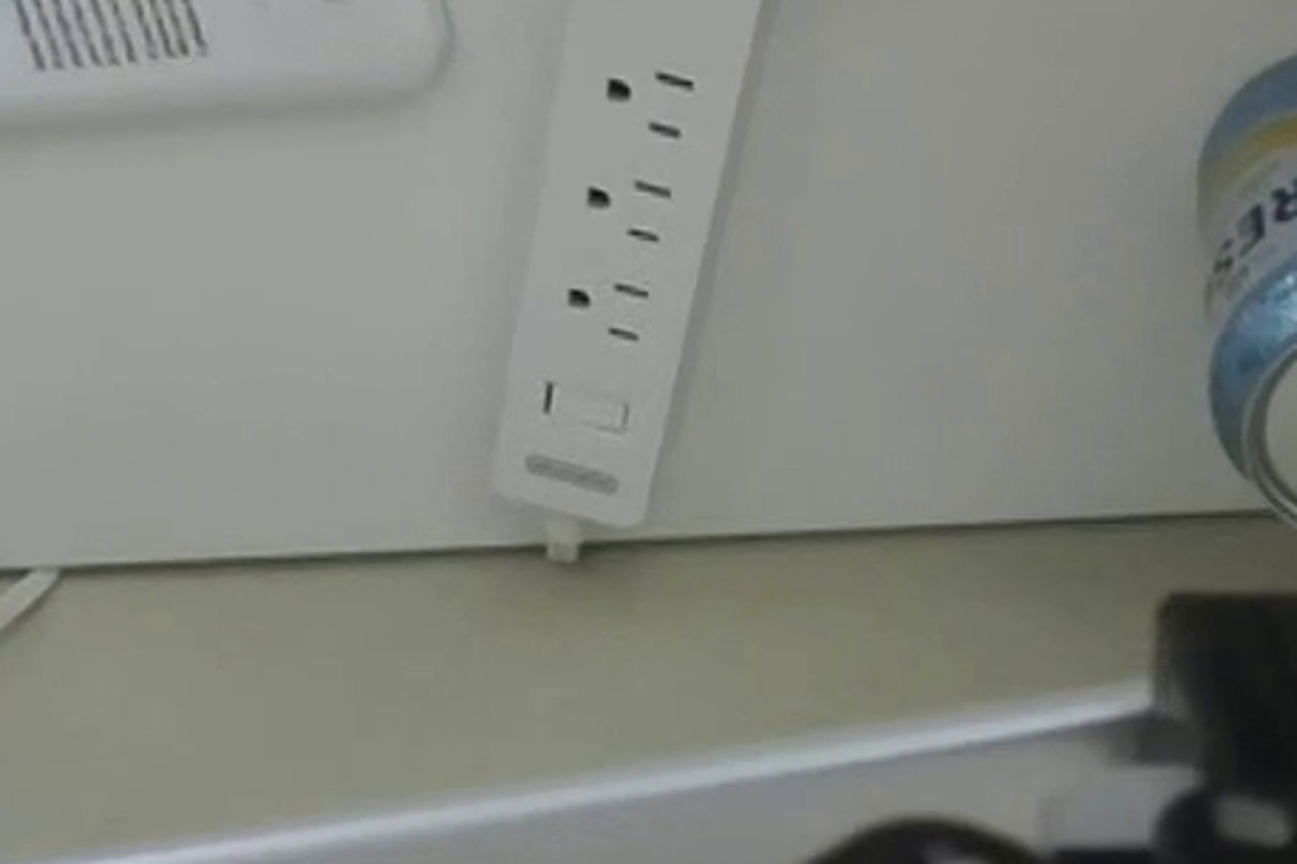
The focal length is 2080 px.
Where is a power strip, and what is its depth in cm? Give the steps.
Pixel: (655, 126)
Opposite edges: (548, 121), (728, 158)
Size in pixels = sqrt((728 - 548)**2 + (158 - 121)**2) = 184 px
Actual size ~ 4.4 cm
Distance = focal length * actual size / size in pixels = 2080 * 4.4 / 184 = 49.7 cm
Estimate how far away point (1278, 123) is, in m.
0.468
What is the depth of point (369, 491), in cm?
60.2
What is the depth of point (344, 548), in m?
0.617
